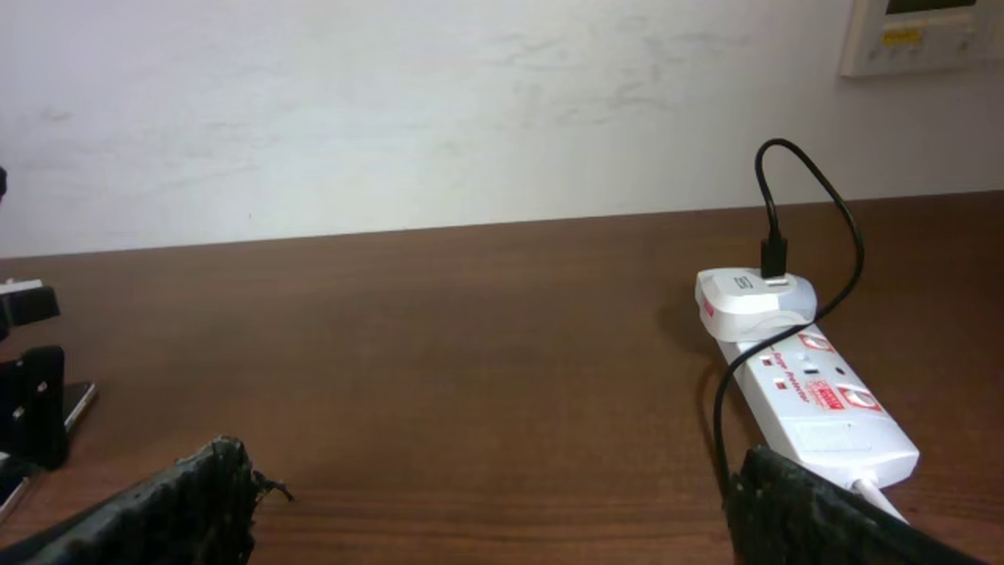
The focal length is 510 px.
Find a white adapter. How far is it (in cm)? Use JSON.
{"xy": [755, 306], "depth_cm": 33.3}
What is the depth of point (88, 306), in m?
0.537
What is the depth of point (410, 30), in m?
0.529
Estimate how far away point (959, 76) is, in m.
0.527
